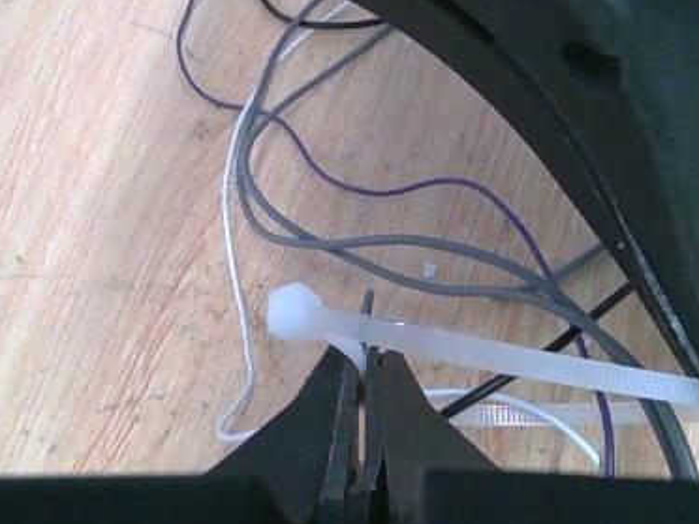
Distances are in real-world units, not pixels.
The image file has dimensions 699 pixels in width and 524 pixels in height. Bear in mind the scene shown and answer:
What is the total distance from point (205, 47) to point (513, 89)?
236 millimetres

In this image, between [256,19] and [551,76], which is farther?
[256,19]

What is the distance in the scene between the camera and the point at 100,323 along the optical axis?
28.5 cm

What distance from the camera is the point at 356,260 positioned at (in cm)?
23.9

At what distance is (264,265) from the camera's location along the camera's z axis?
10.21 inches

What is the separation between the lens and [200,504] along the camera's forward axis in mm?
34

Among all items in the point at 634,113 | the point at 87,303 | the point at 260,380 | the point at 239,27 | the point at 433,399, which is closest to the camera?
the point at 634,113

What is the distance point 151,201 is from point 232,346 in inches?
3.18

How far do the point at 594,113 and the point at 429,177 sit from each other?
0.145 meters

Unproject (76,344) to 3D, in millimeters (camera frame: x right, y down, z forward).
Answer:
(-107, 32, 287)

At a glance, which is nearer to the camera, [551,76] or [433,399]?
[551,76]

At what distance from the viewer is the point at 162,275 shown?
0.280m

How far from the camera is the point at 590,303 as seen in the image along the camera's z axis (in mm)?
202

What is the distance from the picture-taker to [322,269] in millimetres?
247

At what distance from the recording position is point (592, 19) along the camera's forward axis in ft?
0.275

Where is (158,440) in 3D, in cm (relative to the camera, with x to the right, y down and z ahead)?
(-6.5, 6.1, 25.1)

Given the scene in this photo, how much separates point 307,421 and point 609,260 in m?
0.133

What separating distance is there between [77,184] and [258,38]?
0.102m

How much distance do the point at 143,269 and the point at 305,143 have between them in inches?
3.14

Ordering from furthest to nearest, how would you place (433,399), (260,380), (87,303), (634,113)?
(87,303) → (260,380) → (433,399) → (634,113)

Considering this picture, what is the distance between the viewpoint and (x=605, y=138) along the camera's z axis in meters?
0.100

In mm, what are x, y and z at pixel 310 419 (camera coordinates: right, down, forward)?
(-5, 22, 100)
